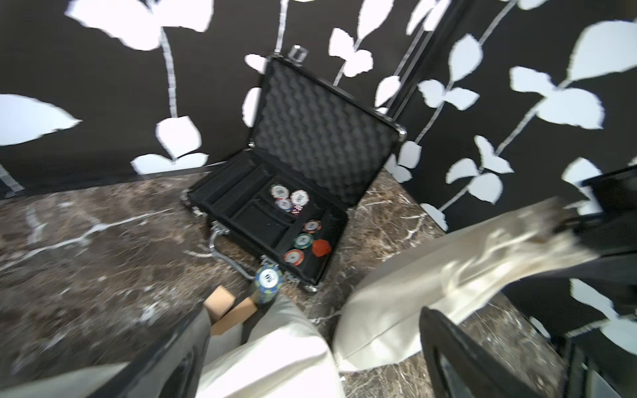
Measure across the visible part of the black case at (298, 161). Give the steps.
Actual size ~ 32.3 cm
Opposite edges: (246, 249), (341, 90)
Apparent size = sqrt((341 - 246)**2 + (249 - 90)**2) = 185 px
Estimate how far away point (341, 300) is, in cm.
41.6
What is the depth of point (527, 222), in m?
0.185
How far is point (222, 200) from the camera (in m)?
0.444
